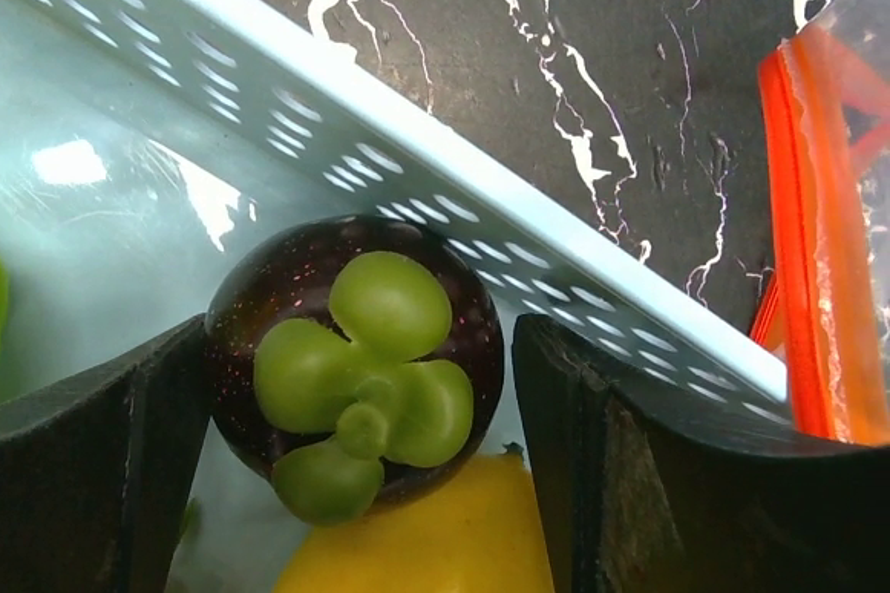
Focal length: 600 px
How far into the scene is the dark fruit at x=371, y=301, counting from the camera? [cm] 10.0
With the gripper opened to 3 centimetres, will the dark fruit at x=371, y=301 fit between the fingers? no
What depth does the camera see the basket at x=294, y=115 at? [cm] 10.0
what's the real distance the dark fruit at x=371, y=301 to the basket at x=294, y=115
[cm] 3.3
